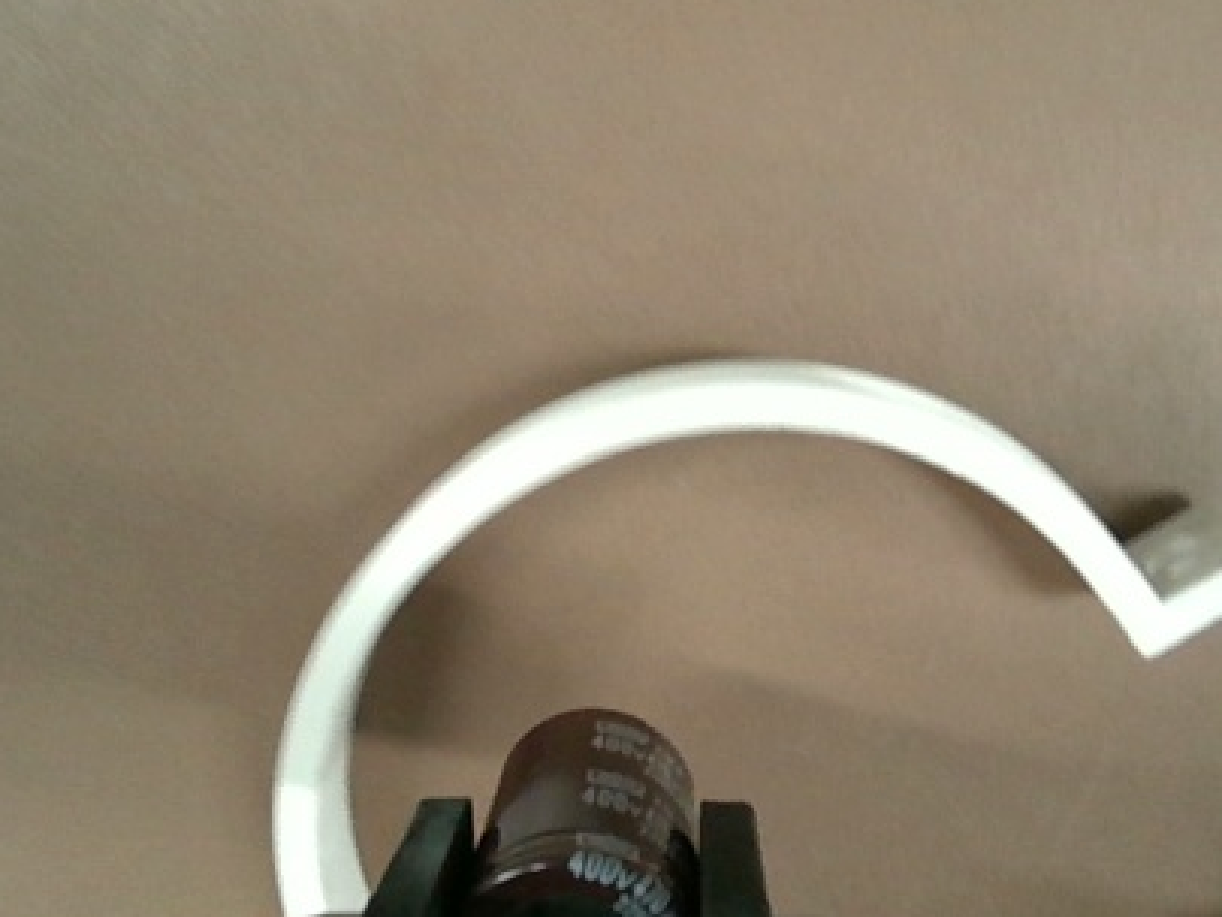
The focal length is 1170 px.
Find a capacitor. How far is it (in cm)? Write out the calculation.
Pixel: (580, 882)
Edges: (472, 889), (698, 889)
Apparent size = 698 − 472 = 226 px
Real size ≈ 2.7 cm
Depth = focal length × real size ÷ apparent size = 1170 × 2.7 ÷ 226 = 14.0 cm
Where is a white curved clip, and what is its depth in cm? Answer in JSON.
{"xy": [707, 399], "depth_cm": 18.4}
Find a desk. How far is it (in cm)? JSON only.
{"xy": [647, 40], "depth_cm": 19.1}
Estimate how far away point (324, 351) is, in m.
0.201
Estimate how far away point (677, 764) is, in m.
0.170
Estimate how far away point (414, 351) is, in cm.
20.1
